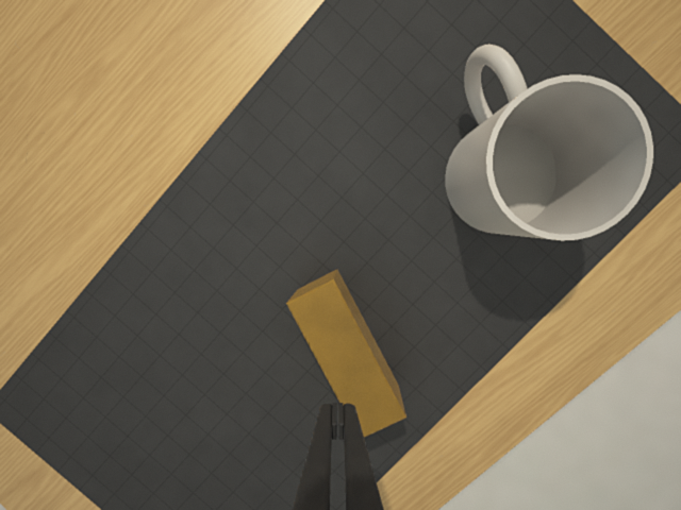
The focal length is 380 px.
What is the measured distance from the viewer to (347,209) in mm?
279

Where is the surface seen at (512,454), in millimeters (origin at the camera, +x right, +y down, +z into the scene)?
(464, 539, 1021)

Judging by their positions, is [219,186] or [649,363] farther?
[649,363]

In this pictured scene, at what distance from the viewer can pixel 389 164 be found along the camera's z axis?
0.900ft

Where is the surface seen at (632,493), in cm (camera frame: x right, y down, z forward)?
(78.6, 64.3, 101.7)

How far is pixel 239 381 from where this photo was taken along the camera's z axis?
29.5 centimetres

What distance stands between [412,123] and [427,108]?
0.015 metres

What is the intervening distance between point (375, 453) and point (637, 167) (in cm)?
25.7

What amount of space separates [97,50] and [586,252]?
15.18 inches

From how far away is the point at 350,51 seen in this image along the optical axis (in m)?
0.268

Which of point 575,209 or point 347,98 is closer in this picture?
point 575,209

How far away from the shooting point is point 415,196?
276 millimetres

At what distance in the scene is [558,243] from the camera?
275 mm

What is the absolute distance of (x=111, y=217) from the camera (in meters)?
0.287

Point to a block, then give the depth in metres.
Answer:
[347,352], 0.238 metres

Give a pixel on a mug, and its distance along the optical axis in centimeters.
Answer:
(548, 154), 26.5 centimeters

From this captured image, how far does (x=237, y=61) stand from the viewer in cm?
27.2

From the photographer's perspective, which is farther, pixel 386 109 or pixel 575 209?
pixel 386 109

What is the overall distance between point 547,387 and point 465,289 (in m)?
0.098
